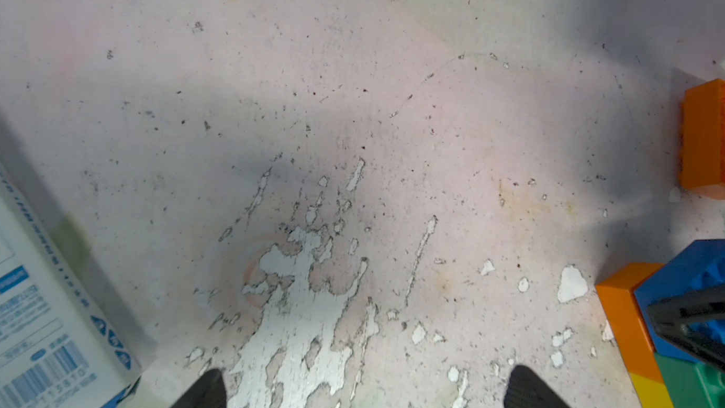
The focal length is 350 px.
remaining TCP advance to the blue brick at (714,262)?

Around 2.8 inches.

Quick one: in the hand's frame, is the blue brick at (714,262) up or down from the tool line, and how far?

1.0 inches down.

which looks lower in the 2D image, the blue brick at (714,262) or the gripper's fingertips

The gripper's fingertips.

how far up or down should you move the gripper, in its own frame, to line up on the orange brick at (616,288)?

1.9 inches down.

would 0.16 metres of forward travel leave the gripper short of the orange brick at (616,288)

No.

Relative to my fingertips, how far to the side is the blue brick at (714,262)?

6.7 inches right.

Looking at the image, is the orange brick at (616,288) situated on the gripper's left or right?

Right.

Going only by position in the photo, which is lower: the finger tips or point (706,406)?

Point (706,406).

